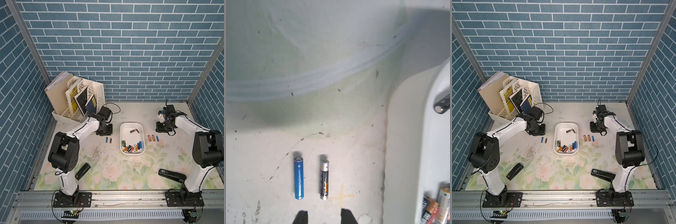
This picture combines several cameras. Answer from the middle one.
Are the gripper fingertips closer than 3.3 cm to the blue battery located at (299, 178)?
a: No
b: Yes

a

